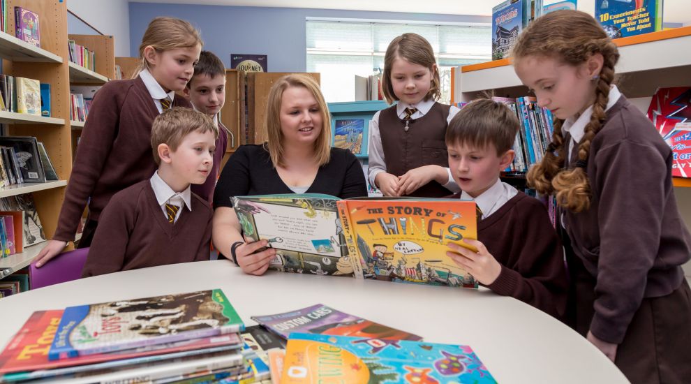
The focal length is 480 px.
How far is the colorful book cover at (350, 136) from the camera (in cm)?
367.8
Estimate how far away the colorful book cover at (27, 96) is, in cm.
287.3
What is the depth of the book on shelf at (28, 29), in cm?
287.9
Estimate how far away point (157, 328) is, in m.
0.656
